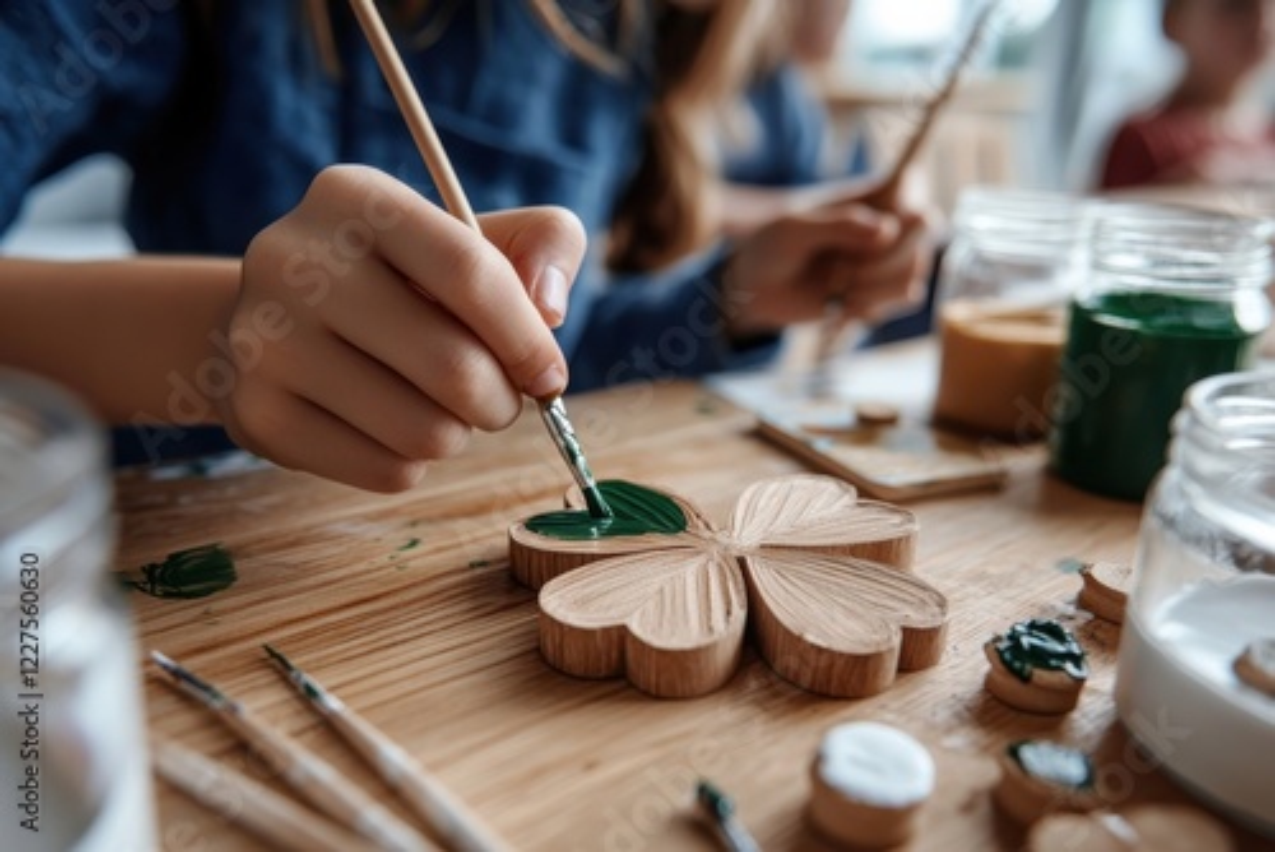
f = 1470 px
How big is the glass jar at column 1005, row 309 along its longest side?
97 millimetres.

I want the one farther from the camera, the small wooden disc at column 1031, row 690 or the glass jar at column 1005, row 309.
The glass jar.

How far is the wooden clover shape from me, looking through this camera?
395 millimetres.

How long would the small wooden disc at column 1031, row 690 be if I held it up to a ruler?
23 millimetres.

